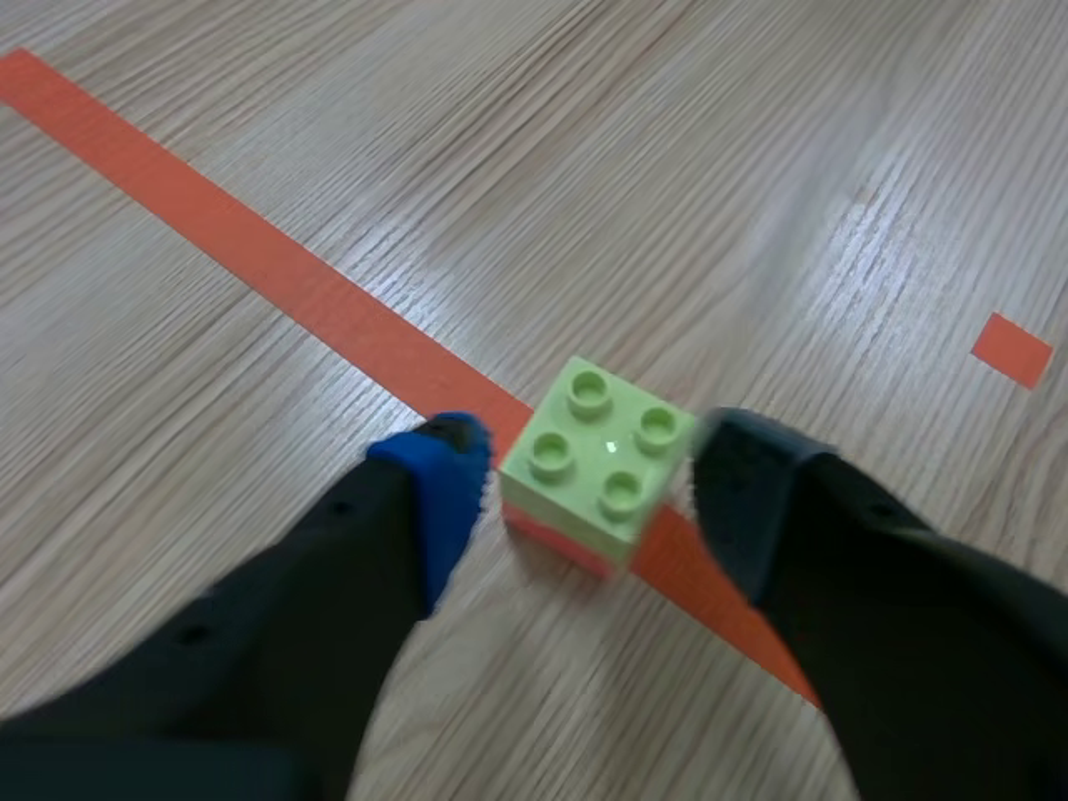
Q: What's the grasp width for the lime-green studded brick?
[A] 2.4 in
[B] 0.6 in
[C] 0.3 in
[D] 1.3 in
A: D
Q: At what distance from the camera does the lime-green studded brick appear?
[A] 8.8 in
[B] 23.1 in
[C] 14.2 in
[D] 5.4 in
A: D
